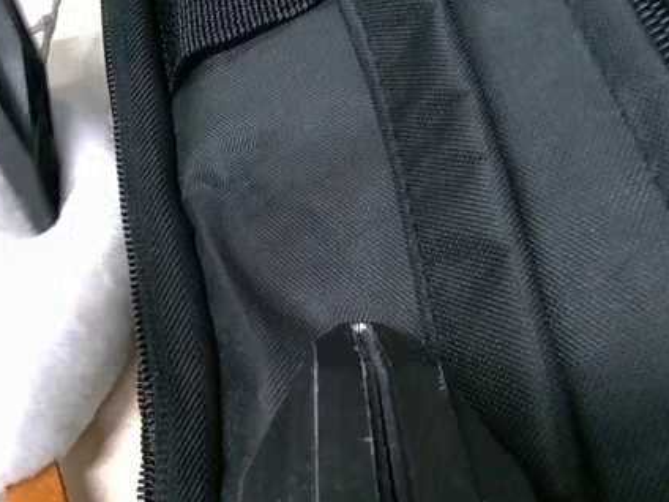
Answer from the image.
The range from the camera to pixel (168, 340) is 0.104 m.
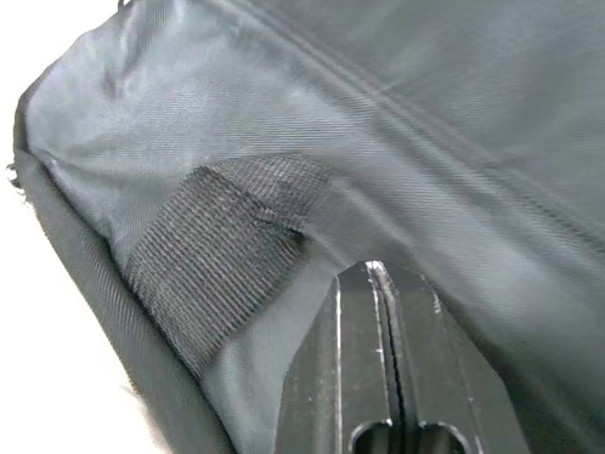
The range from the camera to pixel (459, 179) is 0.097 m.
